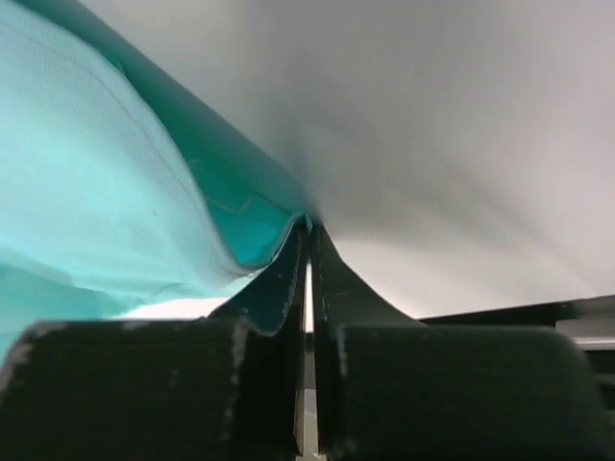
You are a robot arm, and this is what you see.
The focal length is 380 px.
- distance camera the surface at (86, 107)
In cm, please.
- About 13.4 cm.
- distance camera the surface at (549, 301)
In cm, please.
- About 13.7 cm.
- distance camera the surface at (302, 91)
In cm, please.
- About 9.5 cm.
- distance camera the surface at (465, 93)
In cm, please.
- About 8.4 cm.
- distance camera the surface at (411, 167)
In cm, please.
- About 10.4 cm.
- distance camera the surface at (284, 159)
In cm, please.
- About 11.6 cm.
